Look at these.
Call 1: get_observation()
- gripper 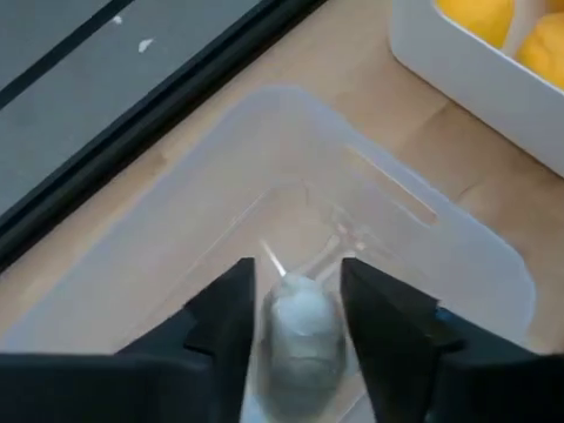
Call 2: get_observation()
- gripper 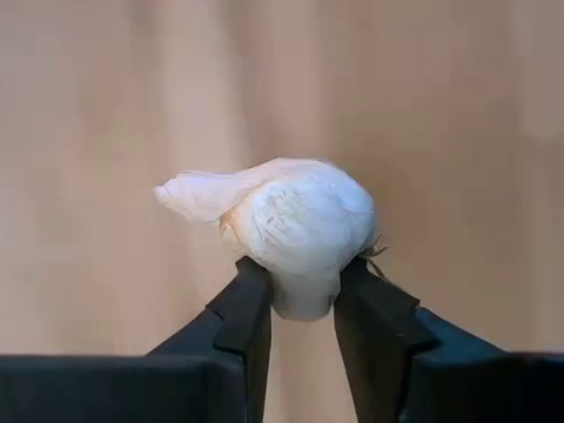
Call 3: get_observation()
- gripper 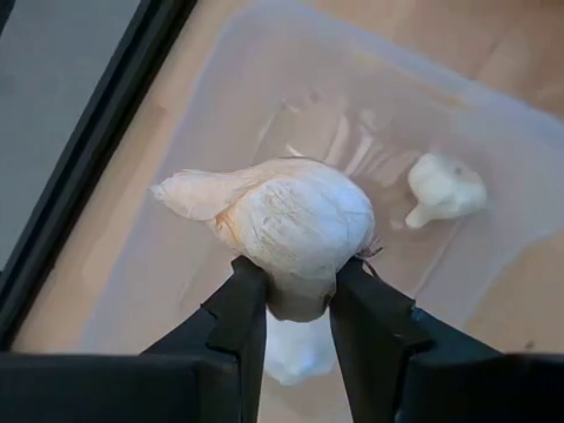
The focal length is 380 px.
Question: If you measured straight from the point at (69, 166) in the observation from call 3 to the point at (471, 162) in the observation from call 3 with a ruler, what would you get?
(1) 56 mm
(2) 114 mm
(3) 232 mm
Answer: 3

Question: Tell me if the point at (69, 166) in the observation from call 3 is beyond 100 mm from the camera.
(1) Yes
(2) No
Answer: 1

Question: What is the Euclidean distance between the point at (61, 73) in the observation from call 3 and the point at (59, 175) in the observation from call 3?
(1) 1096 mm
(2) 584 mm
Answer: 1

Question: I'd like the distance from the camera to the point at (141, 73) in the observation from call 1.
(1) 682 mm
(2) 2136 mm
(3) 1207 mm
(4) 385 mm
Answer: 3

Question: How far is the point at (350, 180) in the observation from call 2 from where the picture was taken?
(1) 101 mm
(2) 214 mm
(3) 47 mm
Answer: 1

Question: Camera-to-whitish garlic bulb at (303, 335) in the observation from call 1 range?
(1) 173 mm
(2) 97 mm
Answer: 2

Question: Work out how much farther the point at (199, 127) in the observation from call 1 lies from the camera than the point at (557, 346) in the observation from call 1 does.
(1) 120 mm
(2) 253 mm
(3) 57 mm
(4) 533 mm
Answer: 3

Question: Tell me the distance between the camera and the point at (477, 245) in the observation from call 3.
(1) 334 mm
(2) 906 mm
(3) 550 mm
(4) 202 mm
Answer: 4

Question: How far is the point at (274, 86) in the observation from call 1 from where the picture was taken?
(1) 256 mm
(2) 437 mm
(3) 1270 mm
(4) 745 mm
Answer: 1

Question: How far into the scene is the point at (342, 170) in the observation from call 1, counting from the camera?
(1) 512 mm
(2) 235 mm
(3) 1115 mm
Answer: 2

